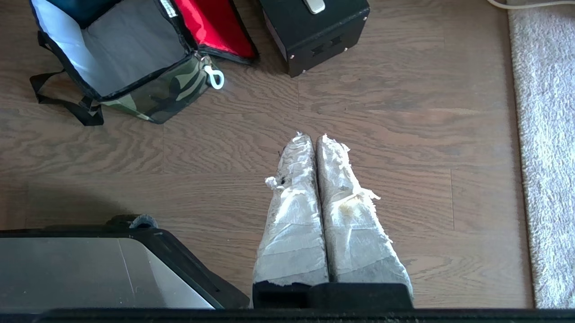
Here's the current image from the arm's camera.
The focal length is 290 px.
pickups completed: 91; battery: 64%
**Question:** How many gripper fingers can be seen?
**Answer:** There are two gripper fingers.

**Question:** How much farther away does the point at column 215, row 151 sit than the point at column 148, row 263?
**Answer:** about 24.6 cm

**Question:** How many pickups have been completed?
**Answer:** 91 pickups have been completed.

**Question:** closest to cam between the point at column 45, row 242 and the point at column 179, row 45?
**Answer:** the point at column 45, row 242

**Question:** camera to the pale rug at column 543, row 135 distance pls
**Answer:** about 60.1 cm

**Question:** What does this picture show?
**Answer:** A gripper with two silvery, tape-wrapped fingers is held above a wooden floor, with an open camouflage bag, a black box and the edge of a light rug around it.

